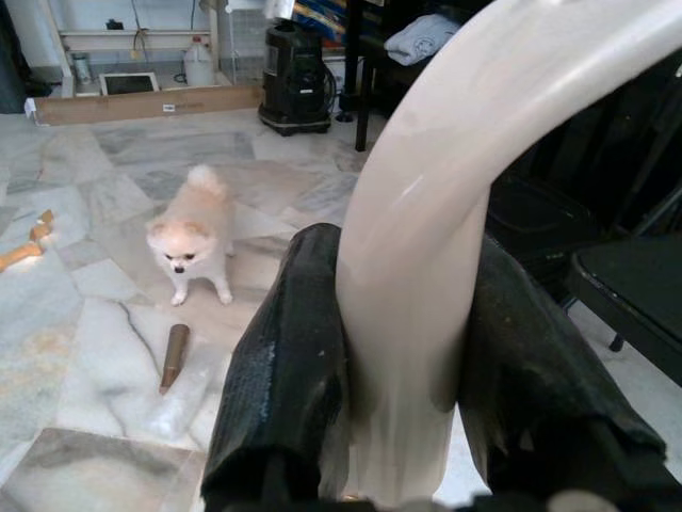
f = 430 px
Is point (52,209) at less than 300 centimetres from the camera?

yes

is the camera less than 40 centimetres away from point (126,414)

no

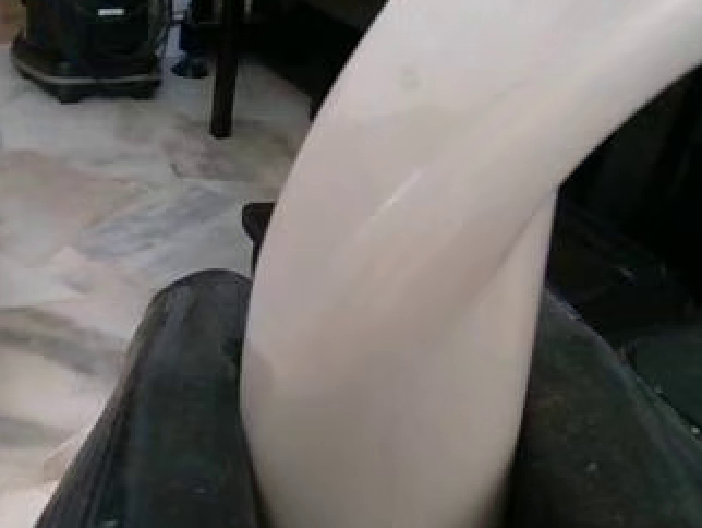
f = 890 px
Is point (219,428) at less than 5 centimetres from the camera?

no

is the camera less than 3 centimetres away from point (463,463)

no

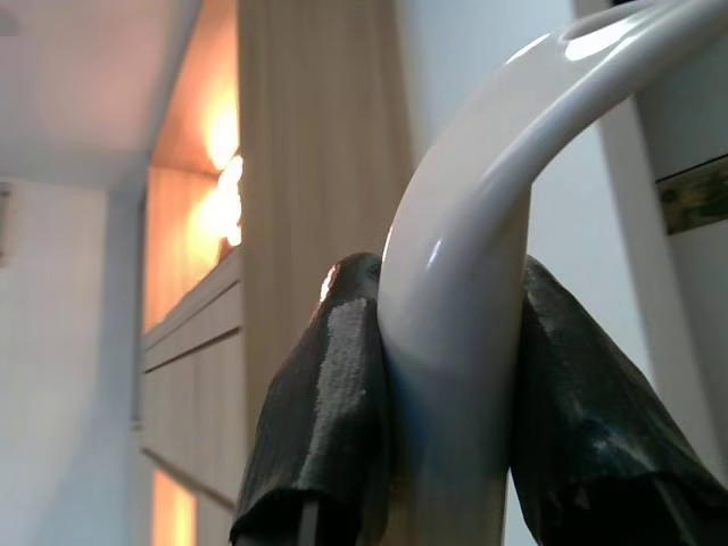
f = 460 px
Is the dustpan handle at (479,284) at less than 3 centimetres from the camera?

no

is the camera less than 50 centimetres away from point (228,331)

no

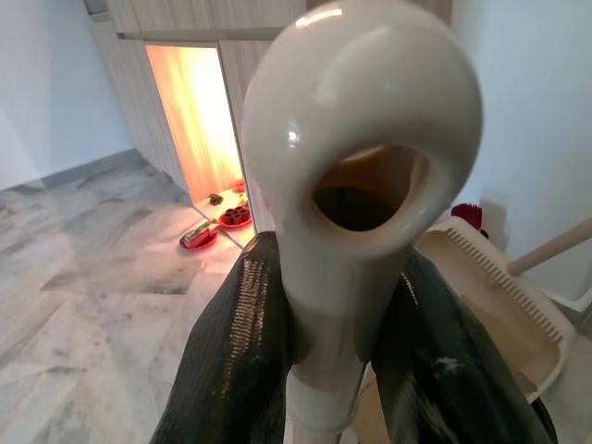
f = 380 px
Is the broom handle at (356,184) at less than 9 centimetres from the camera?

yes

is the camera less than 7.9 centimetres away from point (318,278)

yes

